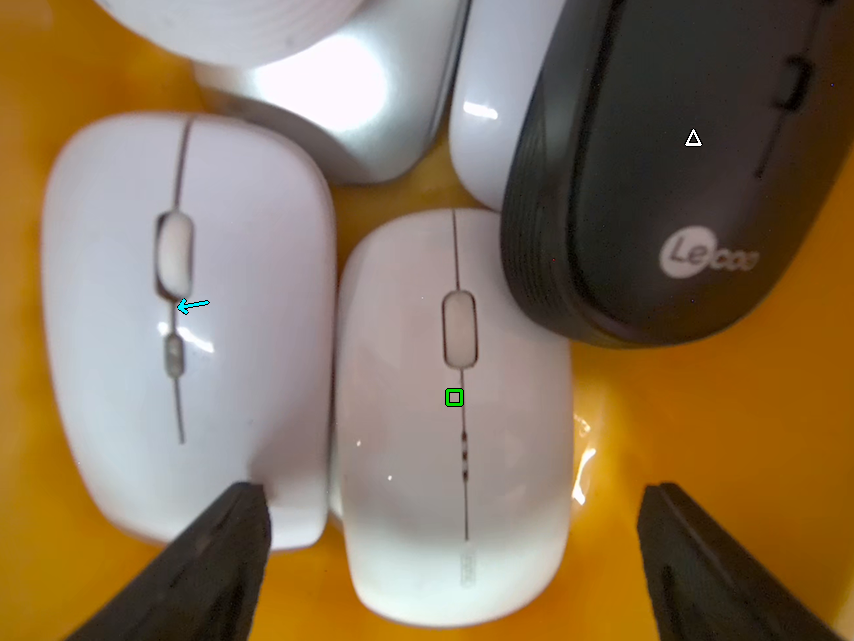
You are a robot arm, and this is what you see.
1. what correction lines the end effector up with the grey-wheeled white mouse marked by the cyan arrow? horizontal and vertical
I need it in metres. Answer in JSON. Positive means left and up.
{"left_m": 0.060, "up_m": 0.039}
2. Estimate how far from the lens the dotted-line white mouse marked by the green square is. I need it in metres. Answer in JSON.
{"answer_m": 0.101}
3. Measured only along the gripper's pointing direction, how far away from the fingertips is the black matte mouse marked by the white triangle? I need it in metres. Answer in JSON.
{"answer_m": 0.011}
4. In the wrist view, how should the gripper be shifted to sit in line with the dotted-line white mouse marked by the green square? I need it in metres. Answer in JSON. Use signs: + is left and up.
{"left_m": 0.004, "up_m": 0.016}
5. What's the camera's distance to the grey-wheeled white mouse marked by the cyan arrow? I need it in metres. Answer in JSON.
{"answer_m": 0.091}
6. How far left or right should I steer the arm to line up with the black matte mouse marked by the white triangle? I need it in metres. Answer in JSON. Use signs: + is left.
{"left_m": -0.036}
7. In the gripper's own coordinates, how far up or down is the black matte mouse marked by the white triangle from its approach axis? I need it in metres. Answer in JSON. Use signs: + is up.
{"up_m": 0.072}
